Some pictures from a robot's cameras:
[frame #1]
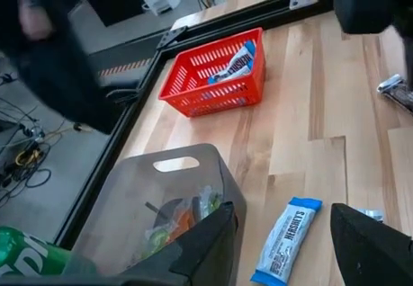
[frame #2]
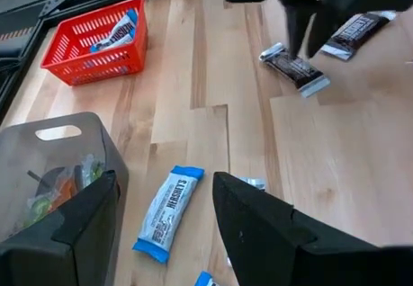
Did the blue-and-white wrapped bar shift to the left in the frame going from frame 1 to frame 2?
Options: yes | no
yes
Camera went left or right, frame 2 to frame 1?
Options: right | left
left
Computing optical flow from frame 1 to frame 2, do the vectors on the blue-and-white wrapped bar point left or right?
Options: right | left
left
